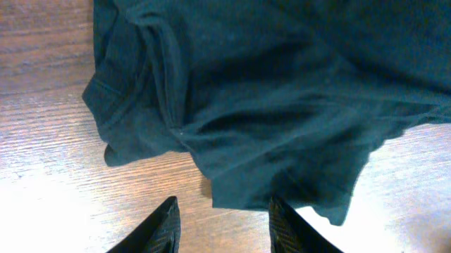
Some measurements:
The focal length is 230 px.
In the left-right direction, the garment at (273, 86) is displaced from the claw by 2.7 centimeters right.
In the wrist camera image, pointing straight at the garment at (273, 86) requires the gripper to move up.
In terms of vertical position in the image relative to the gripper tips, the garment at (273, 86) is further up.
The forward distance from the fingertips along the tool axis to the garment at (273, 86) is 5.3 centimeters.
